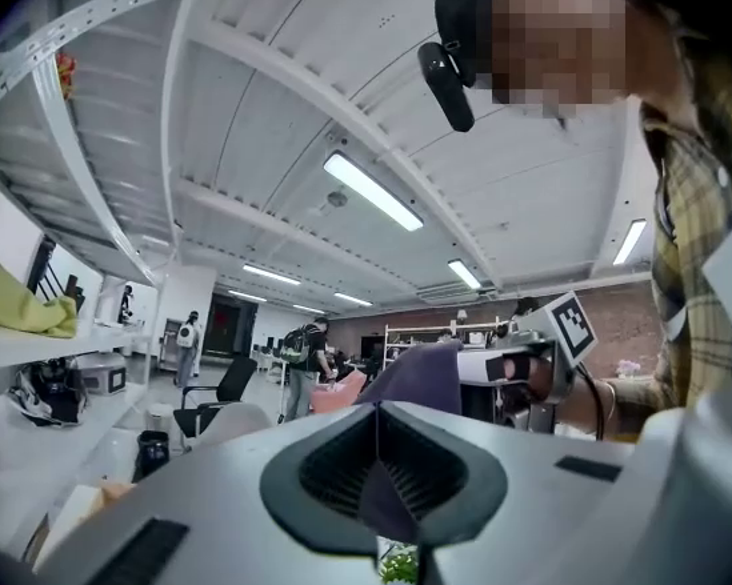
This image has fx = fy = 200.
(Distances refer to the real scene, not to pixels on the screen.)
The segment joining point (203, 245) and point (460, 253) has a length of 5.15m.
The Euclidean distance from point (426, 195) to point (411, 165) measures 0.33m.
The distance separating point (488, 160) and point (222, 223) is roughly 3.84m.
